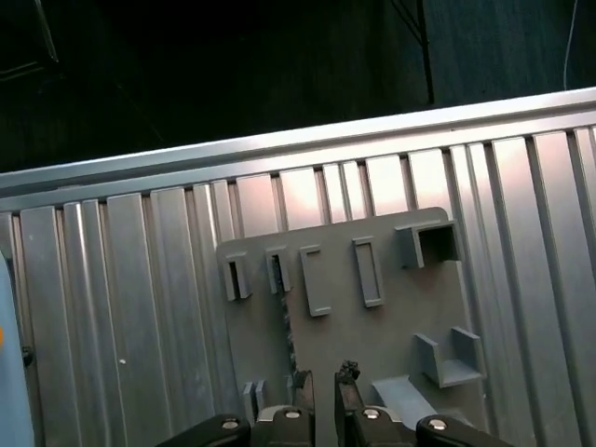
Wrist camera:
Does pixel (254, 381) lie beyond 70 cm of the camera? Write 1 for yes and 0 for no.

0

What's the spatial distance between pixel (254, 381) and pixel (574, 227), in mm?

323 mm

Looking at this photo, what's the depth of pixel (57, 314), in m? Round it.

0.33 m

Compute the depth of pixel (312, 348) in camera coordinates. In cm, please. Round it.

32 cm

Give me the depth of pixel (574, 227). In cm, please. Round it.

34 cm

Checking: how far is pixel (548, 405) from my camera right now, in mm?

328 mm

